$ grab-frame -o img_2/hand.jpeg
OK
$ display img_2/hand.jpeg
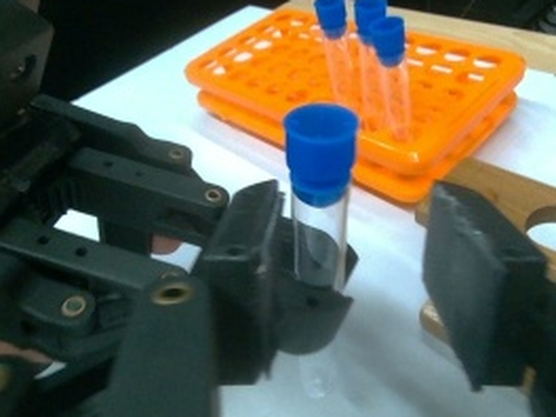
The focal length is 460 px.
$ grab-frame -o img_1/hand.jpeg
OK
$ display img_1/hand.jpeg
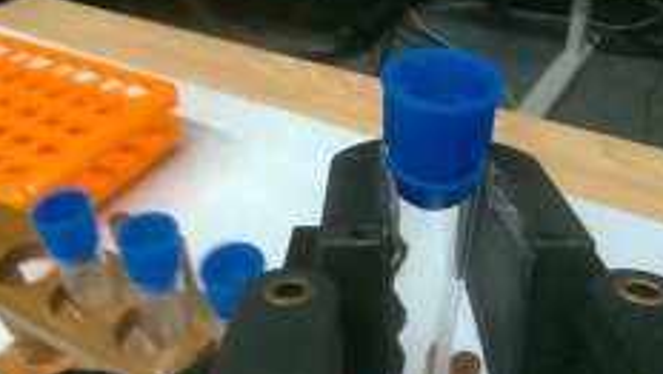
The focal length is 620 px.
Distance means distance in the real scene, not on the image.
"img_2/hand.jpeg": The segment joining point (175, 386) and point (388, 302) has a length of 199 millimetres.
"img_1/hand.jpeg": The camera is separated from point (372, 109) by 472 millimetres.
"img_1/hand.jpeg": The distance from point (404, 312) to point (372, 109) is 396 millimetres.
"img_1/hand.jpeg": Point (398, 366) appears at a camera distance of 93 millimetres.
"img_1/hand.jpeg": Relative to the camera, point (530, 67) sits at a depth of 1687 millimetres.
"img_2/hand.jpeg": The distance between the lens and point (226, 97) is 360 millimetres.
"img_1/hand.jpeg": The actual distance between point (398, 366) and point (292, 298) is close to 31 millimetres.
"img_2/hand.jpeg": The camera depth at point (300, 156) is 99 millimetres.
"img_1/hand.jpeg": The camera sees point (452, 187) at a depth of 73 millimetres.
